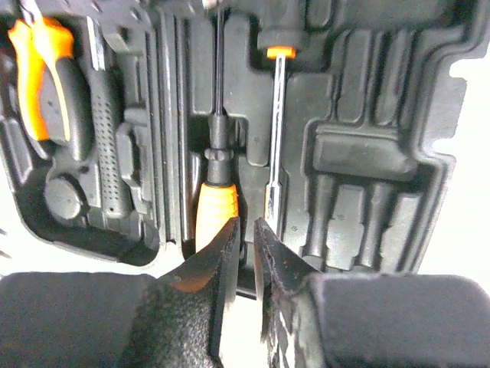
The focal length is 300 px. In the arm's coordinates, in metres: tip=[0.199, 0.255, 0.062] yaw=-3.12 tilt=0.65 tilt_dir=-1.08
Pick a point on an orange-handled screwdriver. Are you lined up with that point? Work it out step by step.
Orange-handled screwdriver: pixel (217, 206)
Where the gripper would land if lowered vertically: (262, 205)
Offset right in the picture ~ -0.024 m
Offset up in the picture ~ 0.000 m
Picture right, in the arm's axes = (cos(yaw), sin(yaw)) = (cos(-3.12), sin(-3.12)) = (-1.000, -0.022)
Picture up, in the arm's axes = (-sin(yaw), cos(yaw)) = (0.022, -1.000)
Move = offset right * picture right + offset up * picture up = -0.024 * (-1.000, -0.022) + 0.000 * (0.022, -1.000) = (0.024, 0.001) m
New position = tip + move = (0.199, 0.255) + (0.024, 0.001) = (0.223, 0.256) m
Distance to move = sqrt(0.024**2 + 0.001**2) = 0.024 m
Lined up (within 0.02 m)? 0.024 >= 0.02, so no
